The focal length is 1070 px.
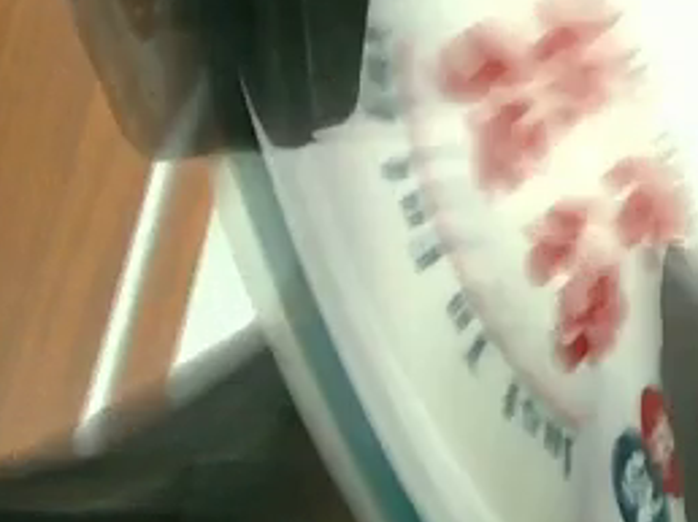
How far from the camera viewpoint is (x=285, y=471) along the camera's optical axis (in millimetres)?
97

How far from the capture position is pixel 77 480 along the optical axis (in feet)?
0.248

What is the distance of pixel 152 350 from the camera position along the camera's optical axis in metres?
0.414

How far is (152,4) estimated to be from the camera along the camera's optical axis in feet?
0.230

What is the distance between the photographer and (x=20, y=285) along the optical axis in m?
0.423

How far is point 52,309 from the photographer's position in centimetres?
42.0

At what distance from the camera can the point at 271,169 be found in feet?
0.285

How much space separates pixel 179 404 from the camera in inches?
3.77

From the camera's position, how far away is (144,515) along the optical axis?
65 millimetres

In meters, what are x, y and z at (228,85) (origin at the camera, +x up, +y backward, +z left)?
(0.013, -0.077, 0.008)

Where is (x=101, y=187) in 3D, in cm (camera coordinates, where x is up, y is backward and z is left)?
(2.9, -42.7, 9.3)
